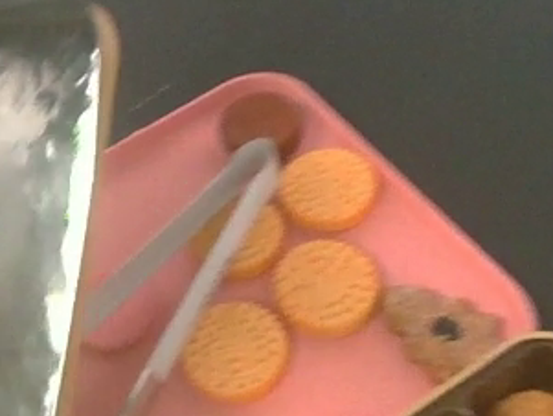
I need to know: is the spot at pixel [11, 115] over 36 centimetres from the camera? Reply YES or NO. NO
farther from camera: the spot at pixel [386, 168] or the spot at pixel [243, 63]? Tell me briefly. Looks like the spot at pixel [243, 63].
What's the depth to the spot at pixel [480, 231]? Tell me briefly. Roughly 40.1 centimetres.
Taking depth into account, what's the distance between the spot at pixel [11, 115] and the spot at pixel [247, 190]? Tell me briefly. 15.8 centimetres or so.
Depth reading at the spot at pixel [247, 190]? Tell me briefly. 39.4 centimetres from the camera.
